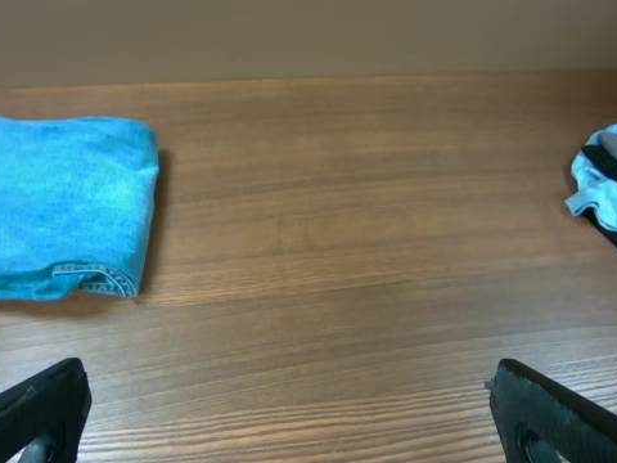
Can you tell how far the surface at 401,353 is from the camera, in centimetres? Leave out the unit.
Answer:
44.7
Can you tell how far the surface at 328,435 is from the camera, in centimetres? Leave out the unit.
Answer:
39.5
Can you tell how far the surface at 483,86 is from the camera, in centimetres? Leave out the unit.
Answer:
71.8
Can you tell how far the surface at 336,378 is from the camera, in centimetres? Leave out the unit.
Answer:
42.4
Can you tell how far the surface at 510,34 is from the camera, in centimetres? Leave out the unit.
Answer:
68.4
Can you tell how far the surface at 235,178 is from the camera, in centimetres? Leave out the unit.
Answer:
55.2
